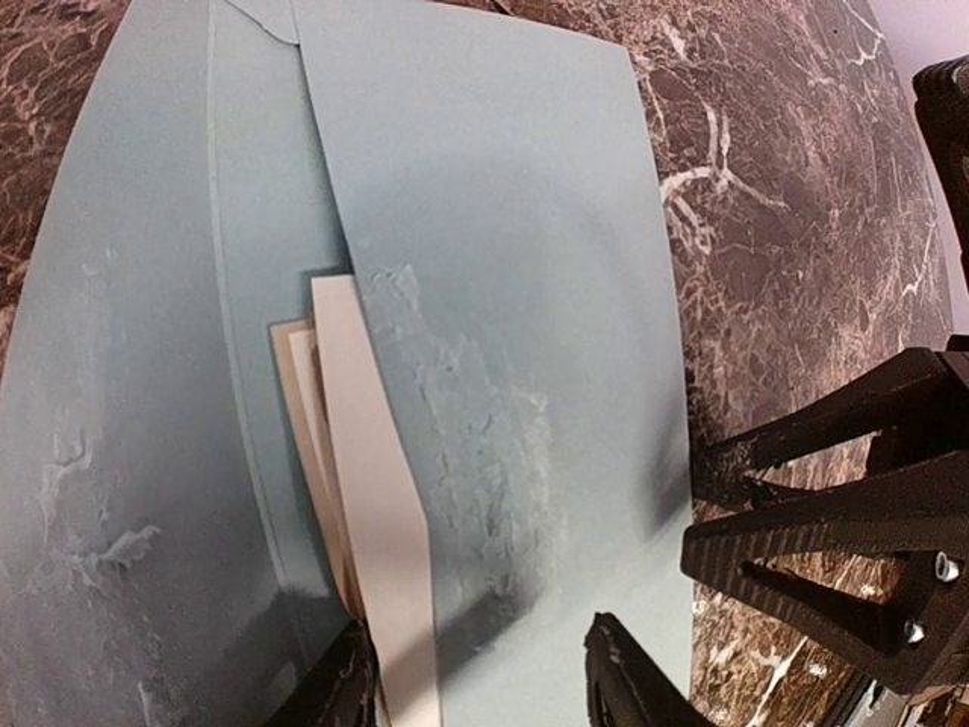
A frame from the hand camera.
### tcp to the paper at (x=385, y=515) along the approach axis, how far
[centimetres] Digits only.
1.2

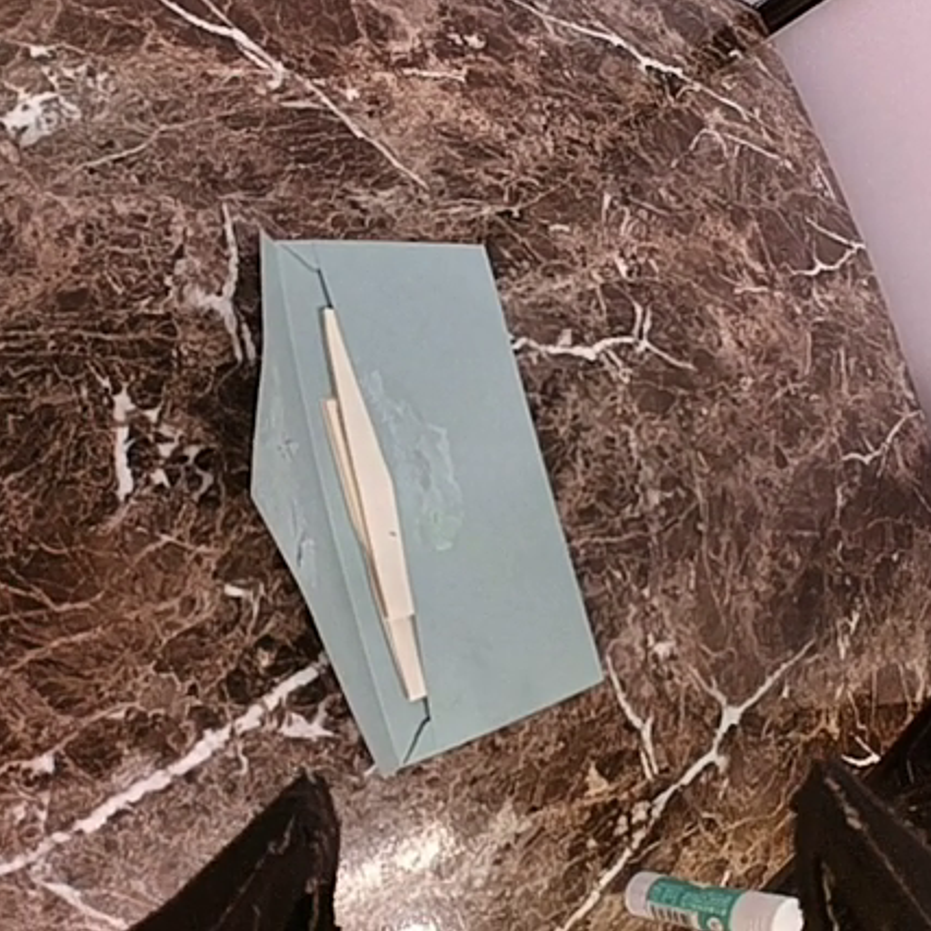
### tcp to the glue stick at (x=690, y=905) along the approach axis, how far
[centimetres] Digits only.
10.4

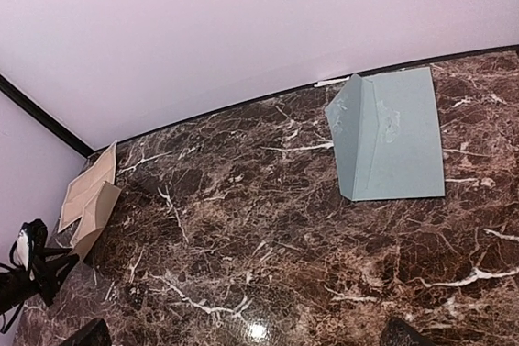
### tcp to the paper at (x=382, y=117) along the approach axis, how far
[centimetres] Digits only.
32.7

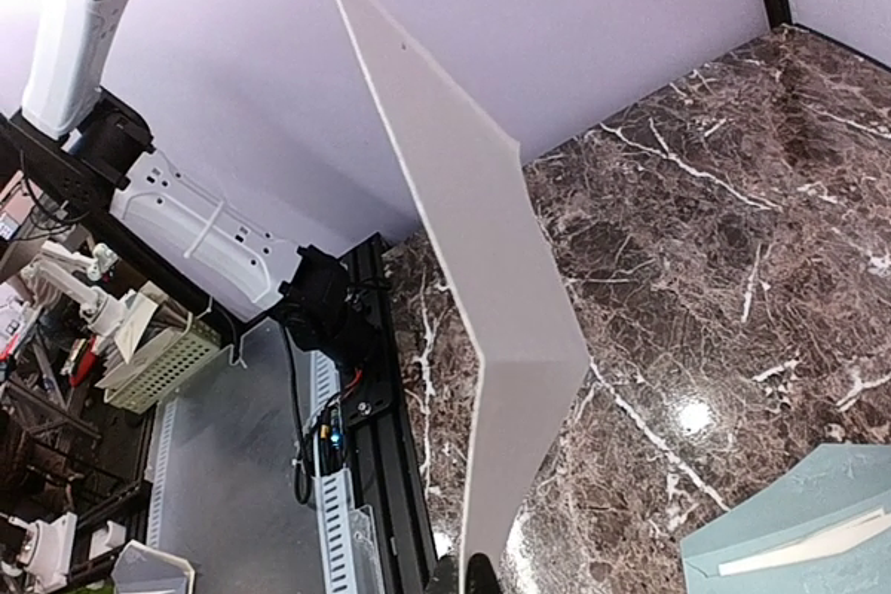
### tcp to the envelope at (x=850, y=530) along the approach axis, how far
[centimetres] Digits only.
10.2

